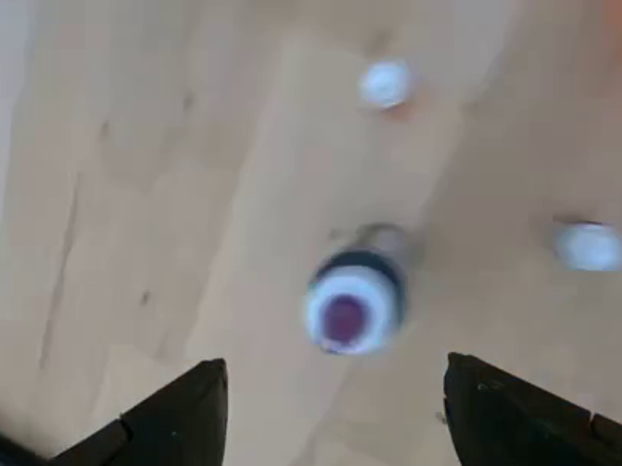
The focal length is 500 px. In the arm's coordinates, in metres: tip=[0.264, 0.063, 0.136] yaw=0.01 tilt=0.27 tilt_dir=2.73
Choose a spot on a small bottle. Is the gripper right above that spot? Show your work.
Small bottle: at (354, 299)
Where the gripper would land: (362, 296)
Error right in the picture: about -0.003 m
Error up in the picture: about -0.001 m
Picture right, in the arm's axes = (cos(yaw), sin(yaw)) = (cos(0.01), sin(0.01)) = (1.000, 0.010)
Picture up, in the arm's axes = (-sin(yaw), cos(yaw)) = (-0.010, 1.000)
Move = error right * picture right + error up * picture up = -0.003 * (1.000, 0.010) + (-0.001) * (-0.010, 1.000) = (-0.003, -0.001) m
Goal = tip + move = (0.264, 0.063) + (-0.003, -0.001) = (0.261, 0.062) m
Distance to move = sqrt((-0.003)^2 + (-0.001)^2) = 0.003 m
Lined up (within 0.02 m)? 0.003 < 0.02, so yes
